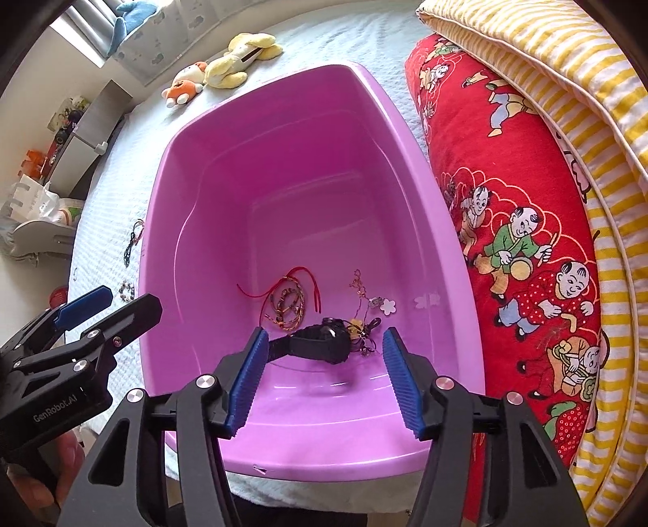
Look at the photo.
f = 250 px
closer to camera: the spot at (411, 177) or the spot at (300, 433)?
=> The spot at (411, 177).
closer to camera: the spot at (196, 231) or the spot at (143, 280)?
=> The spot at (143, 280).
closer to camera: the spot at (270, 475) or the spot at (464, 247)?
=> The spot at (270, 475).
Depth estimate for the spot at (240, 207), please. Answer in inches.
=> 14.5 inches.
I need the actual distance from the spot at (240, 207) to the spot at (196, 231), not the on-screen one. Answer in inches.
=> 4.6 inches.
